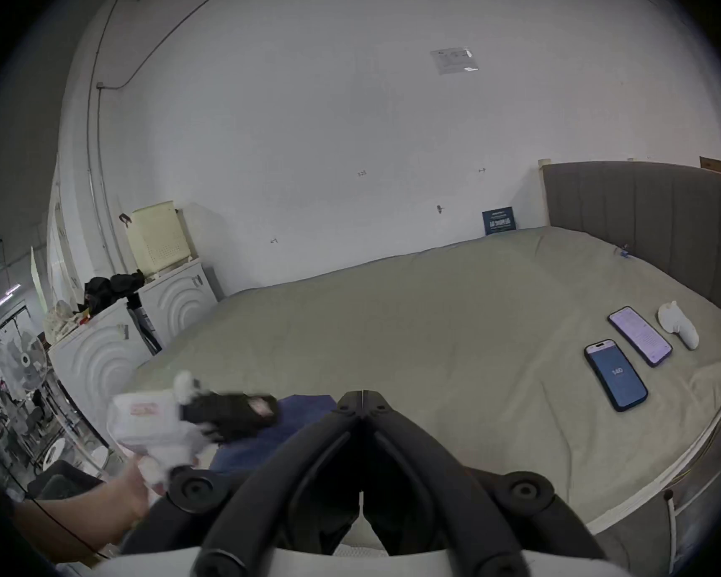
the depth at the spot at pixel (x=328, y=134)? 108.1 centimetres
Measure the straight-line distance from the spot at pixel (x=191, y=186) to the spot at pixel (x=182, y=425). 176.5 centimetres
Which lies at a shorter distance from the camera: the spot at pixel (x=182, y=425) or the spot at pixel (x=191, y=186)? The spot at pixel (x=182, y=425)
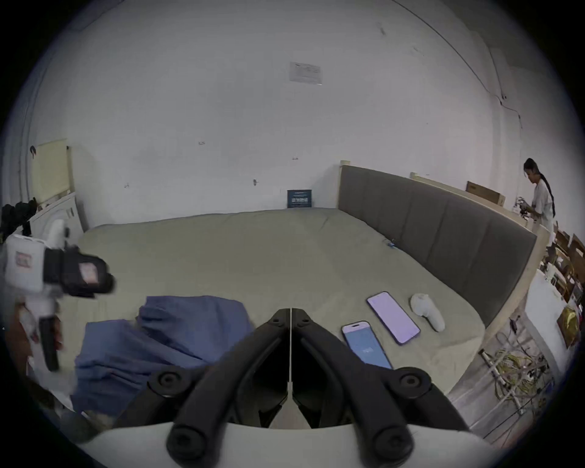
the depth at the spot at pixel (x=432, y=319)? 32.3 centimetres
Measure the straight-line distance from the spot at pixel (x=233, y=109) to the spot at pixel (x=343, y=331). 121.8 centimetres
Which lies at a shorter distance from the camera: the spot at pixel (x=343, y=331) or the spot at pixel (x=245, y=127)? The spot at pixel (x=343, y=331)
